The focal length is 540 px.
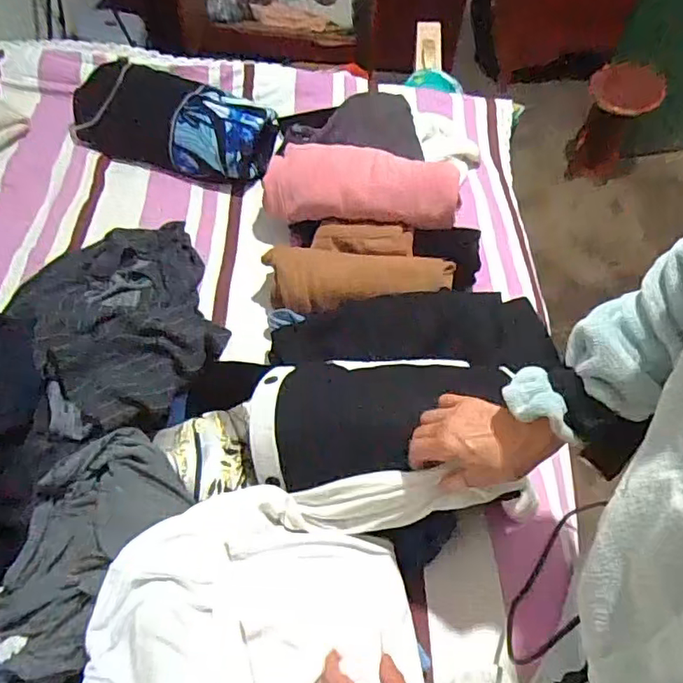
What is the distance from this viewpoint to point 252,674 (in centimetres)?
50.2

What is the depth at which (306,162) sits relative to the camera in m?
0.86

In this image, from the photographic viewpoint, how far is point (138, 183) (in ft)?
3.25

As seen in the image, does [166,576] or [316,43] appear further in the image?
[316,43]

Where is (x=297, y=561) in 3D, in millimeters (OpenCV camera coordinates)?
(-46, 228, 562)

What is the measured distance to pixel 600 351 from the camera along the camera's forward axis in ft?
1.40

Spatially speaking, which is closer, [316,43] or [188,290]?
[188,290]

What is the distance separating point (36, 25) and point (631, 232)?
91.43 inches

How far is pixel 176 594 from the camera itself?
0.51 meters

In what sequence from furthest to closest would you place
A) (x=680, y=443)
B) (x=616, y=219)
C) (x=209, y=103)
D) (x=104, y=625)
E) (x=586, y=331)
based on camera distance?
(x=616, y=219) → (x=209, y=103) → (x=104, y=625) → (x=586, y=331) → (x=680, y=443)

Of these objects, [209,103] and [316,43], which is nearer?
[209,103]

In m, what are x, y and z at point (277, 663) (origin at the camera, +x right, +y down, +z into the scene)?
(-0.061, 0.305, 0.513)

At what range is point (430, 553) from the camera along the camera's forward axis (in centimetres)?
62.0

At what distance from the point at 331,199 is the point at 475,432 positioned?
0.49m

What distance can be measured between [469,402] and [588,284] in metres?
1.52

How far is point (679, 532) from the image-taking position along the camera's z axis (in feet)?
0.76

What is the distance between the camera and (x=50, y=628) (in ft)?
1.71

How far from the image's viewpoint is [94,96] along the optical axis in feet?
3.27

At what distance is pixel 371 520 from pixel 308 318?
0.32m

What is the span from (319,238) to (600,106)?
1.69 m

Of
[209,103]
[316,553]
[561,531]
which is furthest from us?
[209,103]

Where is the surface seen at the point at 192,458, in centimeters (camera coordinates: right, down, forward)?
(-16.7, 13.0, 60.6)

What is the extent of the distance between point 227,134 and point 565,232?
1.75 metres
